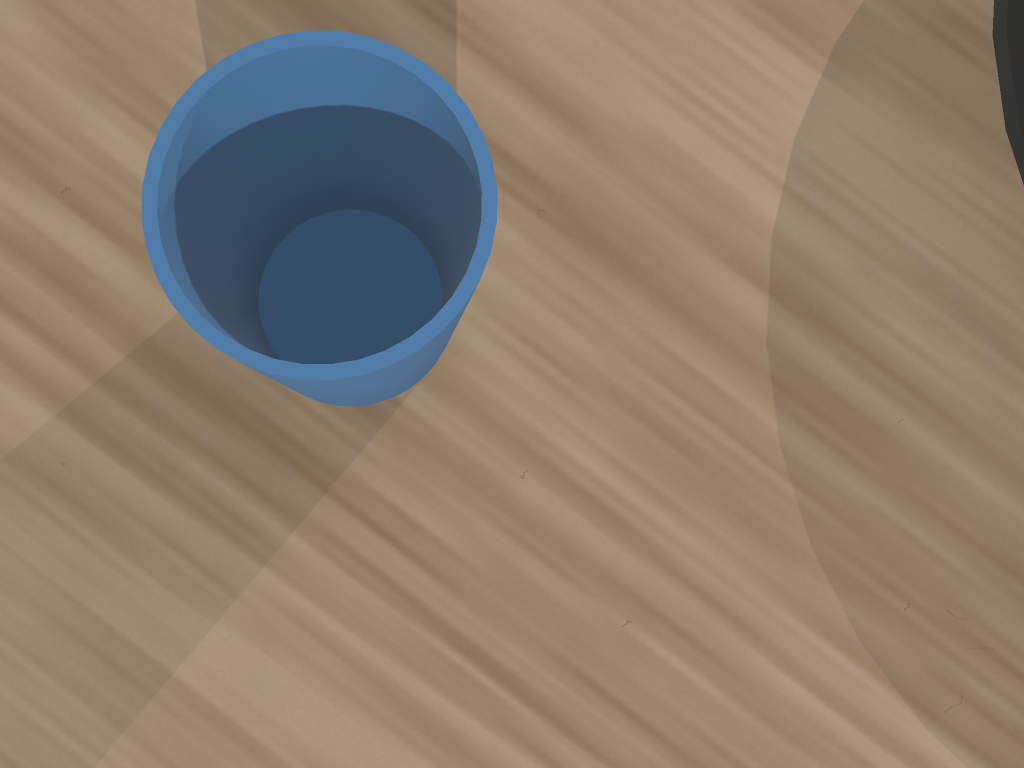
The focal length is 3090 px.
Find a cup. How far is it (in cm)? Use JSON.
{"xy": [322, 212], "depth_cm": 70.2}
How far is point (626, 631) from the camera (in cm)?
69.4
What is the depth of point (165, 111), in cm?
71.1
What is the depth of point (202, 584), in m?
0.696
